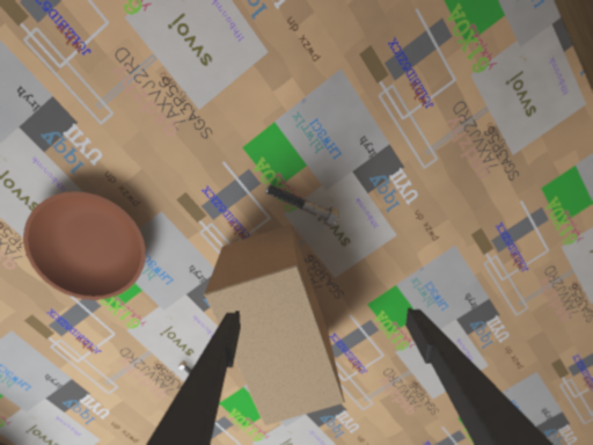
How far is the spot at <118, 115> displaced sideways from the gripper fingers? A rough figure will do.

13 cm to the left

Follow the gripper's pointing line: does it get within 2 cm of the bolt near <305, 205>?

no

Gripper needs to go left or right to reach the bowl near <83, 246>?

left

